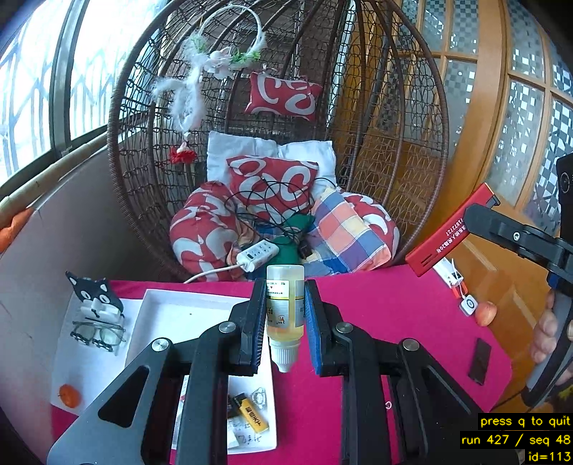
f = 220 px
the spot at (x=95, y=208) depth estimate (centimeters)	45.9
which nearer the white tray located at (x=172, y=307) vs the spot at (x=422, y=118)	white tray located at (x=172, y=307)
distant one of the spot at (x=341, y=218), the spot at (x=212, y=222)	spot at (x=341, y=218)
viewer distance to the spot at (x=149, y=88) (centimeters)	40.4
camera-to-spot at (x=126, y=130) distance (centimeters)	36.0
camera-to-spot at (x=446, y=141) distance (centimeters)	53.1
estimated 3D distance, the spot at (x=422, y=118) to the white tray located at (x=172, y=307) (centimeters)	95.1
